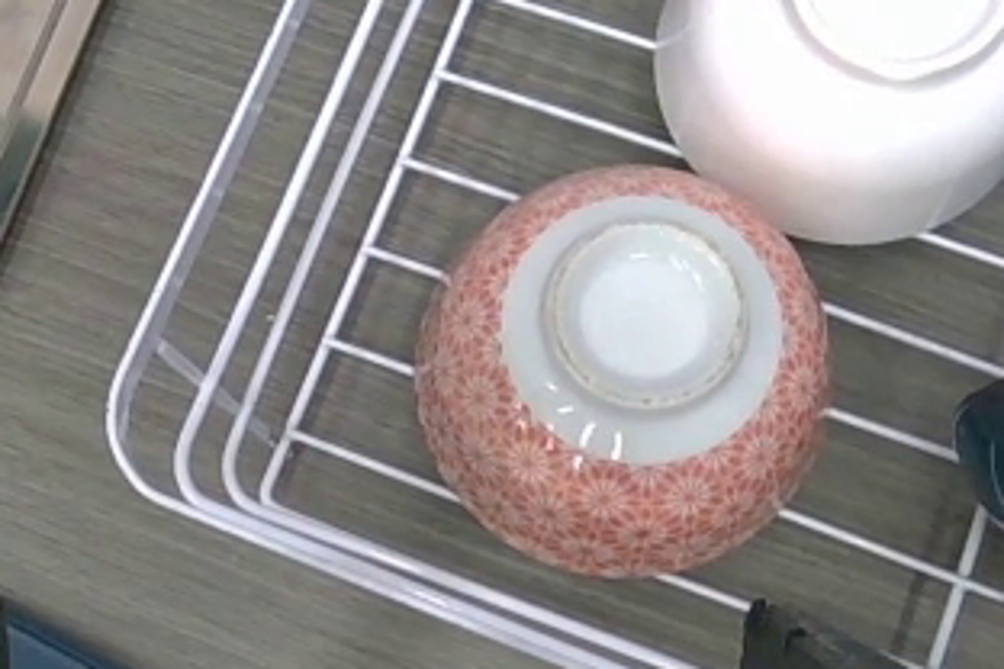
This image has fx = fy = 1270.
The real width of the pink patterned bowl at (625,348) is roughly four inches.
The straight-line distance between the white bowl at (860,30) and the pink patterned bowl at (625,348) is four inches.
